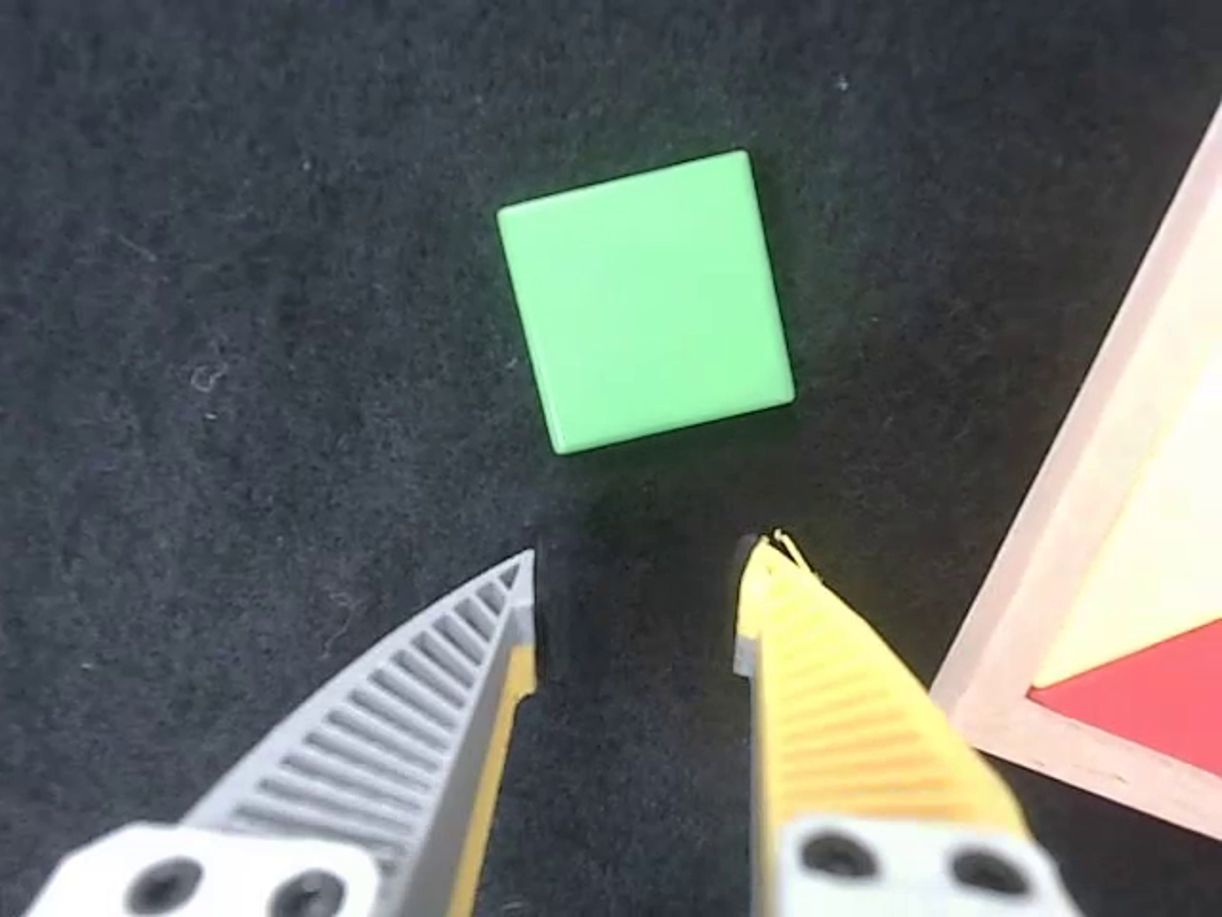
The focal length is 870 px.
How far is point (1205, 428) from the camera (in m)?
0.130
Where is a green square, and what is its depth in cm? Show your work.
Position in the image: (646, 300)
Edge pixels: (620, 178), (677, 428)
Apparent span = sqrt((677 - 620)^2 + (428 - 178)^2) = 256 px
Actual span ≈ 3.5 cm
Depth = focal length * actual span / apparent span = 870 * 3.5 / 256 = 11.9 cm
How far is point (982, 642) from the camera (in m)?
0.134
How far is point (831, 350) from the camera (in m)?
0.131
